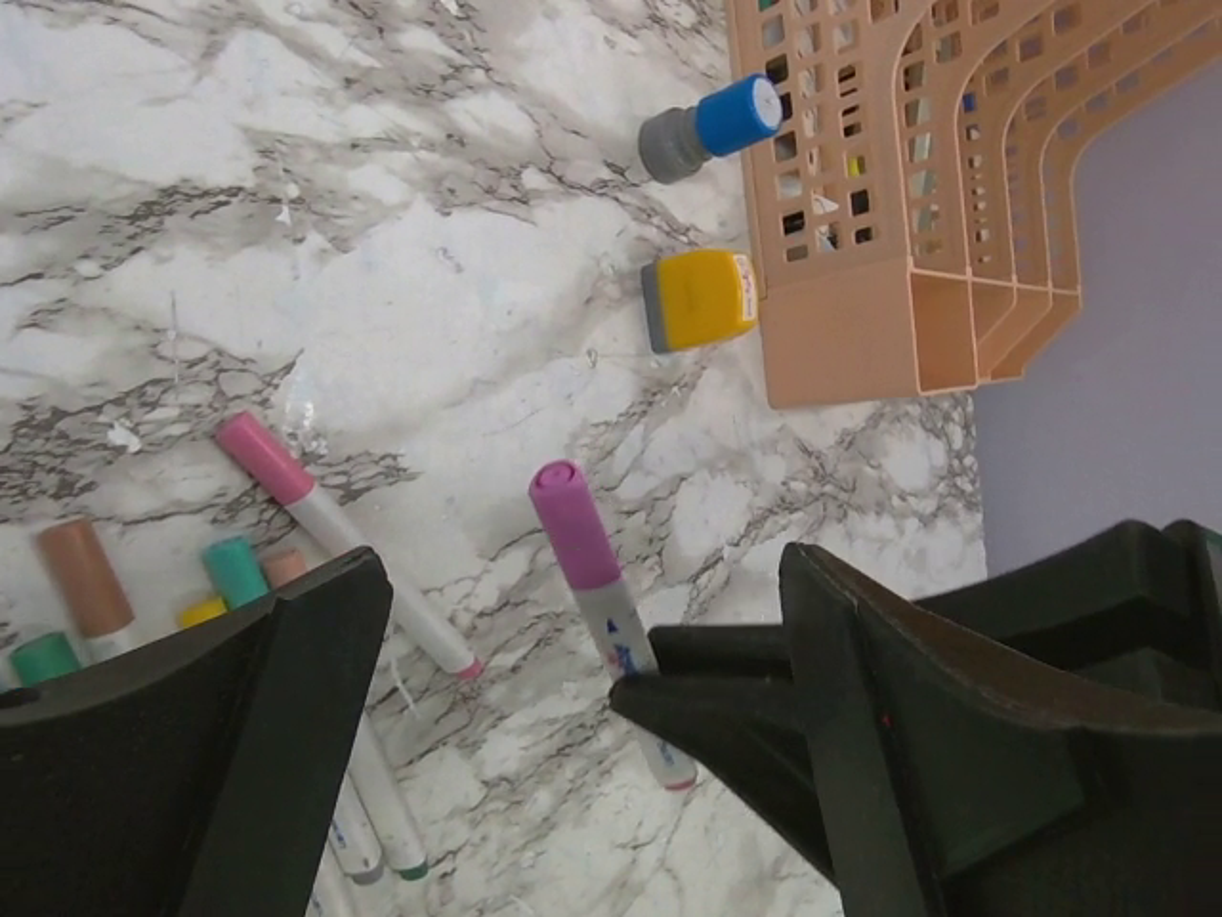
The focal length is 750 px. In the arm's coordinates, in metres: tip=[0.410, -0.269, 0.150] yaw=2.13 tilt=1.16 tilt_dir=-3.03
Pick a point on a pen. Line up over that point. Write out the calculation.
Pen: at (562, 497)
Where the gripper would land: (307, 556)
Offset right in the image: about 0.003 m
Offset up in the image: about 0.014 m
Image right, in the arm's axes = (cos(yaw), sin(yaw)) = (cos(2.13), sin(2.13)) = (-0.531, 0.848)
Image up, in the arm's axes = (-sin(yaw), cos(yaw)) = (-0.848, -0.531)
Move = offset right * image right + offset up * image up = 0.003 * (-0.531, 0.848) + 0.014 * (-0.848, -0.531) = (-0.013, -0.005) m
Target = tip + move = (0.410, -0.269) + (-0.013, -0.005) = (0.397, -0.274) m
Distance to move = sqrt((-0.013)^2 + (-0.005)^2) = 0.014 m
Lined up before moving (within 0.02 m)? 0.014 < 0.02, so yes
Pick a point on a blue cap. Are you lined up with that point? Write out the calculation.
Blue cap: at (739, 115)
Where the gripper would land: (307, 556)
Offset right in the image: about 0.157 m
Offset up in the image: about 0.190 m
Image right, in the arm's axes = (cos(yaw), sin(yaw)) = (cos(2.13), sin(2.13)) = (-0.531, 0.848)
Image up, in the arm's axes = (-sin(yaw), cos(yaw)) = (-0.848, -0.531)
Move = offset right * image right + offset up * image up = 0.157 * (-0.531, 0.848) + 0.190 * (-0.848, -0.531) = (-0.244, 0.032) m
Target = tip + move = (0.410, -0.269) + (-0.244, 0.032) = (0.166, -0.237) m
Distance to move = sqrt((-0.244)^2 + 0.032^2) = 0.246 m
Lined up (within 0.02 m)? 0.246 >= 0.02, so no
